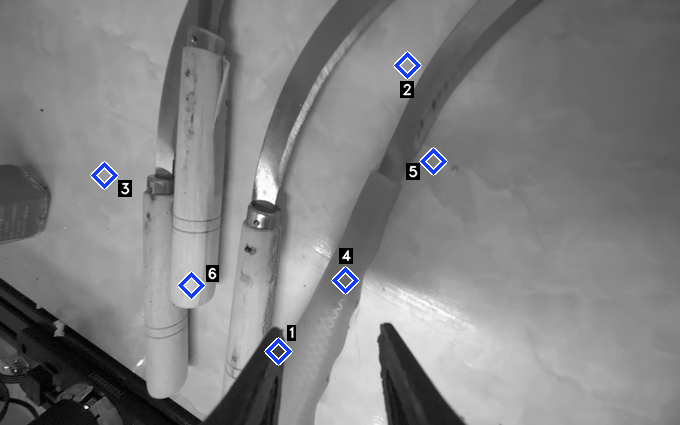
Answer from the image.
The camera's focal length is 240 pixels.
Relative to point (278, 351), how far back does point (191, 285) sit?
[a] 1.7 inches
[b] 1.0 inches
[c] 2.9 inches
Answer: [a] 1.7 inches
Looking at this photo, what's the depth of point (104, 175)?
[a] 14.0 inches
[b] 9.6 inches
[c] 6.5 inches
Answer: [c] 6.5 inches
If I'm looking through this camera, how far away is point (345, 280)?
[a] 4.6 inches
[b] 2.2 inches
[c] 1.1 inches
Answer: [a] 4.6 inches
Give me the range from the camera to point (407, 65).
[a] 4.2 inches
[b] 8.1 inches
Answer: [a] 4.2 inches
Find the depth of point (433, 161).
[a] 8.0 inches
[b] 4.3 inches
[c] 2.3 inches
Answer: [b] 4.3 inches
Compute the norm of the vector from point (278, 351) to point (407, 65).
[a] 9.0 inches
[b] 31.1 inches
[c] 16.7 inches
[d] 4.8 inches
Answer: [d] 4.8 inches
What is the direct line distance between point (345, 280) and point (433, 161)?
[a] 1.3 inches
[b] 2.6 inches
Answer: [b] 2.6 inches
